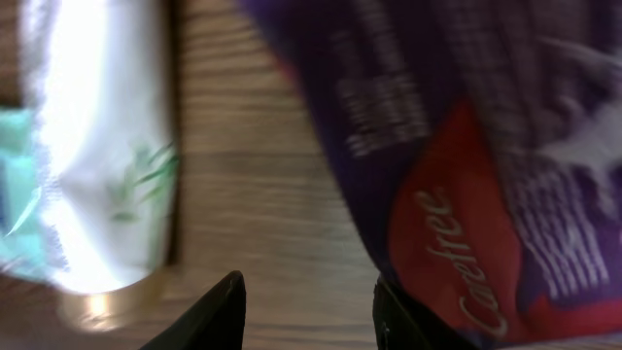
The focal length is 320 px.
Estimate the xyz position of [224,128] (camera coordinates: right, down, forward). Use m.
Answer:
(-0.037, -0.020, 0.139)

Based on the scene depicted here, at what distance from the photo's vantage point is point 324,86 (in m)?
0.12

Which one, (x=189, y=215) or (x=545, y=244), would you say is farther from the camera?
(x=189, y=215)

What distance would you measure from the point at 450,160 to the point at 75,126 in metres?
0.13

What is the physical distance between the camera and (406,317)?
66 mm

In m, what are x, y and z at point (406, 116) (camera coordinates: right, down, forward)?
(0.034, -0.020, 0.109)

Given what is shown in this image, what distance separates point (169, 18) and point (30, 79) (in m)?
0.05

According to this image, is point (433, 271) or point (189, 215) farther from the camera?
point (189, 215)

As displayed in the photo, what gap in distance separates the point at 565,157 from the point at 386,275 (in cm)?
8.1

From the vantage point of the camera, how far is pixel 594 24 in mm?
87

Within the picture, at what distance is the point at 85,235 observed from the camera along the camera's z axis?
125 mm

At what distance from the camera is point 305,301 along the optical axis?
165 mm

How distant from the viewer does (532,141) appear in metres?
0.10

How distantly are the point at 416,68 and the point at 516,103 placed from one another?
0.107 ft

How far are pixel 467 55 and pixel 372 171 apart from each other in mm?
50

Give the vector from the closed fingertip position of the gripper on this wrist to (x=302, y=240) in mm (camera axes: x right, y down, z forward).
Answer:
(-2, -3, 55)

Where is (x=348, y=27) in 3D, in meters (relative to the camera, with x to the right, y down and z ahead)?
(0.013, -0.049, 0.105)

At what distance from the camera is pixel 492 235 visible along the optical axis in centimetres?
11.5

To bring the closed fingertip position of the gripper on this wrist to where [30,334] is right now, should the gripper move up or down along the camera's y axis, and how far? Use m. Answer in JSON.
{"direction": "down", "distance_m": 0.111}

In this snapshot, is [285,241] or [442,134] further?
[285,241]

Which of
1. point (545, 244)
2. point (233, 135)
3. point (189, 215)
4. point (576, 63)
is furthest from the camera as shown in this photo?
point (189, 215)

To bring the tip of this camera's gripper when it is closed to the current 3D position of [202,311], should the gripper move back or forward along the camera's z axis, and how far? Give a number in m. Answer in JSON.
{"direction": "back", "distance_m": 0.026}

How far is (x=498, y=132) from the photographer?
10.3 centimetres

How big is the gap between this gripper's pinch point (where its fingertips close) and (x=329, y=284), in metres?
0.07

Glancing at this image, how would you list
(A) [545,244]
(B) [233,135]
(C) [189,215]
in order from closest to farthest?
(A) [545,244] → (B) [233,135] → (C) [189,215]

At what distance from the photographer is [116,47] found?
10.2 centimetres
